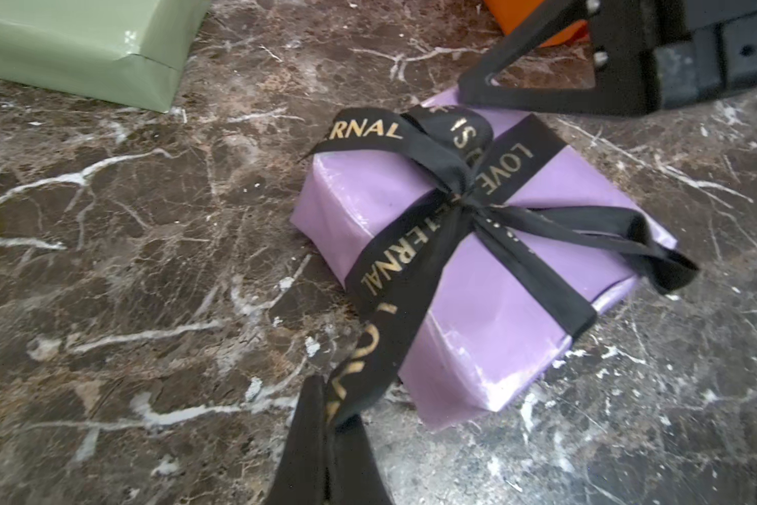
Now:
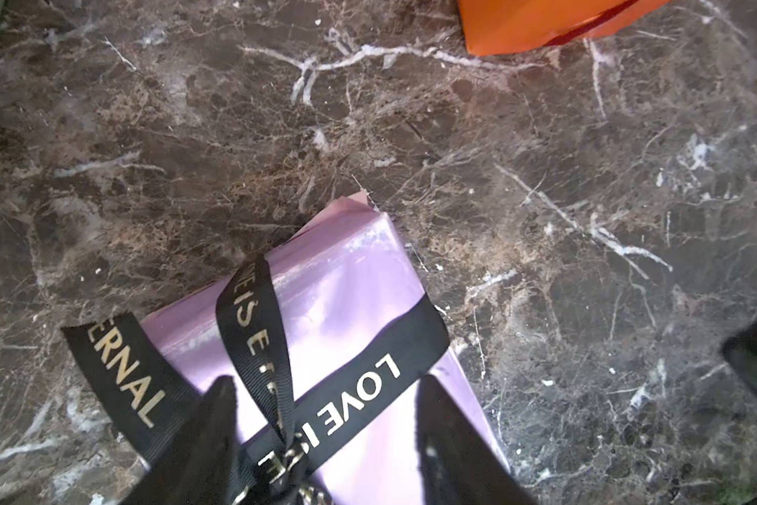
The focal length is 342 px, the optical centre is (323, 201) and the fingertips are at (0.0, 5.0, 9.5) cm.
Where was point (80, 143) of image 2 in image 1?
[244, 102]
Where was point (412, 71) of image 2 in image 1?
[475, 61]
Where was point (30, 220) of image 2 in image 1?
[208, 149]
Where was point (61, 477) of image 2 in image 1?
[224, 358]
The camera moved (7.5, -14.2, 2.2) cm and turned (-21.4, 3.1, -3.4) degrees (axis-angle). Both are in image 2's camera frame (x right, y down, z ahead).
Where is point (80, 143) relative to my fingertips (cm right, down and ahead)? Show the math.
Match in image 1: (244, 102)
Lens distortion: small
Without the rotation = (244, 102) rotated by (21.4, -3.1, 3.4) degrees = (216, -72)
Parallax in y = -72 - 143 = -215 px
Pixels from centre = -72 - 201 = -273 px
Depth = (focal length * move down - pixels from centre * move ahead) / parallax = (342 * (-14.2) - (-273) * 2.2) / (-215) = (-4856.4 - (-600.6)) / (-215) = -4255.8 / (-215) = 19.8 cm
Right of the camera ~ -14.1 cm
Down from the camera ~ -3.1 cm
Offset = (right, down, depth) - fingertips = (-14.1, -3.1, 19.8) - (0.0, 5.0, 9.5) = (-14.1, -8.1, 10.3) cm
Between the fingers? no
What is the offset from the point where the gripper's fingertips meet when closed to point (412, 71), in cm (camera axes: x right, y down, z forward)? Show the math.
Match in image 1: (475, 61)
Lens distortion: small
Without the rotation = (475, 61) rotated by (21.4, -3.1, 3.4) degrees = (504, -105)
Parallax in y = -105 - 71 = -176 px
Pixels from centre = -105 - 201 = -306 px
Depth = (focal length * move down - pixels from centre * move ahead) / parallax = (342 * (-14.2) - (-306) * 2.2) / (-176) = (-4856.4 - (-673.2)) / (-176) = -4183.2 / (-176) = 23.8 cm
Right of the camera ~ 6.2 cm
Down from the camera ~ -8.5 cm
Offset = (right, down, depth) - fingertips = (6.2, -8.5, 23.8) - (0.0, 5.0, 9.5) = (6.2, -13.5, 14.3) cm
Between the fingers? no
